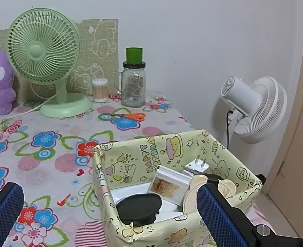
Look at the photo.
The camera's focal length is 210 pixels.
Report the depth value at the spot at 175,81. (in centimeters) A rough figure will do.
~83 cm
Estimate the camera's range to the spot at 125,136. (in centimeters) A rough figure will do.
~51 cm
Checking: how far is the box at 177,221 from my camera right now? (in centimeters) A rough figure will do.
~19 cm
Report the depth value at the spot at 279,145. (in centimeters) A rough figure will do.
~122 cm
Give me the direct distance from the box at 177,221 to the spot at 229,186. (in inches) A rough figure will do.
~5 in
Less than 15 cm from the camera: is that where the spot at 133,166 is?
no
